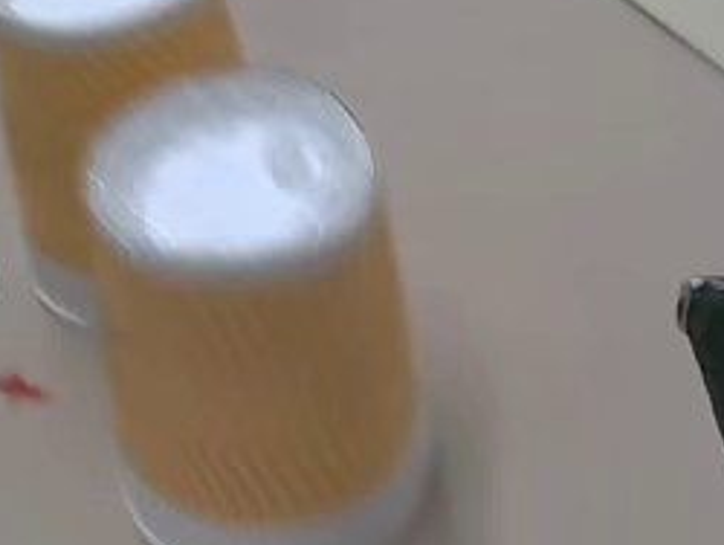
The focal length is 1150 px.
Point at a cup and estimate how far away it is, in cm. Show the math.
Position in the image: (267, 407)
Opposite edges: (107, 356), (404, 306)
Size in pixels = sqrt((404 - 107)^2 + (356 - 306)^2) = 301 px
Real size: about 5.7 cm
Depth = focal length * real size / size in pixels = 1150 * 5.7 / 301 = 21.8 cm
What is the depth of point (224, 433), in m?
0.207
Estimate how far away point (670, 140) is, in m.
0.323
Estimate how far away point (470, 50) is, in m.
0.362
